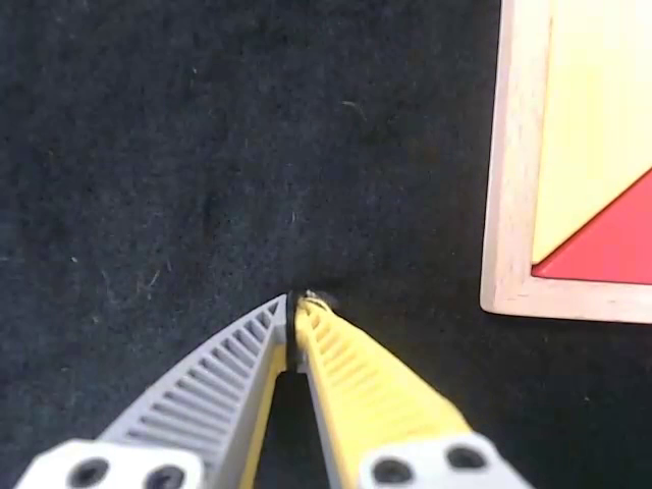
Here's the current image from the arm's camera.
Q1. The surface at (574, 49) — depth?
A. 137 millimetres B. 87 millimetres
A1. A. 137 millimetres

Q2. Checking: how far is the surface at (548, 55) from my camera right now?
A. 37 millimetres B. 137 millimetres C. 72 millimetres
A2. B. 137 millimetres

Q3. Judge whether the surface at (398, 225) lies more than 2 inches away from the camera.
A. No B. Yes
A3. B. Yes

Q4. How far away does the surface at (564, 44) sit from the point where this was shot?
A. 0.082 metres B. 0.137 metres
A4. B. 0.137 metres

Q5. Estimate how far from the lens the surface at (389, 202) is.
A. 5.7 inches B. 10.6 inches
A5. A. 5.7 inches

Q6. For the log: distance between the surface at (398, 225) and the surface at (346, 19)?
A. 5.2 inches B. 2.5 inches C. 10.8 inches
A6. B. 2.5 inches

